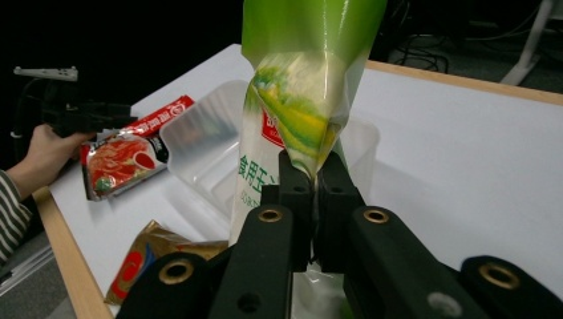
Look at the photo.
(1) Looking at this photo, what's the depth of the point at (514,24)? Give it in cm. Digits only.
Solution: 158.6
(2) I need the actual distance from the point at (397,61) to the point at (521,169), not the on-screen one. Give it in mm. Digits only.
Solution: 1627
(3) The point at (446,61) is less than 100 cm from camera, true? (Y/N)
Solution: N
